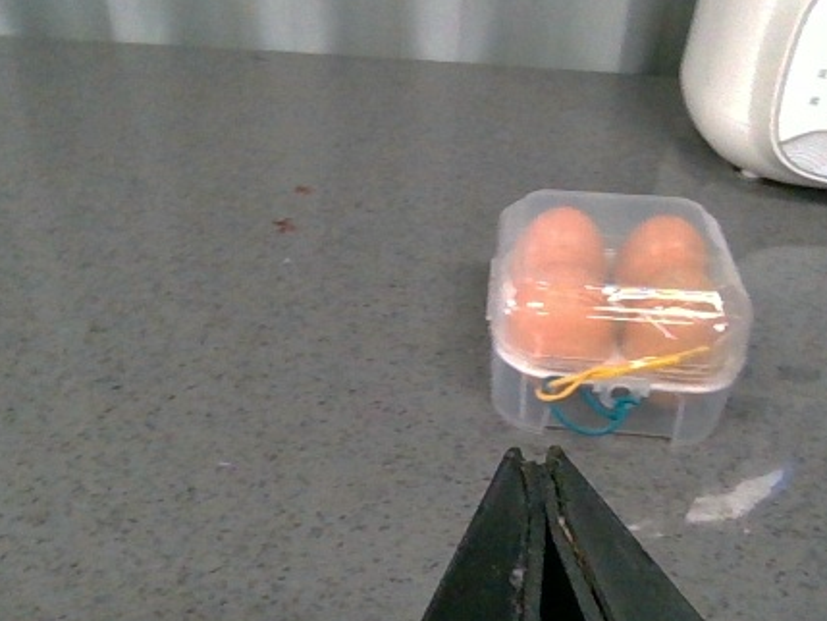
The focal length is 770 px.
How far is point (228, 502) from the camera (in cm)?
26.8
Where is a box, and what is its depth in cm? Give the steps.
Pixel: (619, 303)
Edge pixels: (489, 304), (748, 326)
Apparent span = √((748 - 489)² + (326 - 304)²) = 260 px
Actual span ≈ 9.6 cm
Distance from the camera = focal length × actual span / apparent span = 770 × 9.6 / 260 = 28.4 cm
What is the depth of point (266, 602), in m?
0.24
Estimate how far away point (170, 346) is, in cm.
34.0
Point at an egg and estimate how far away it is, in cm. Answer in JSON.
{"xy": [662, 243], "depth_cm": 31.7}
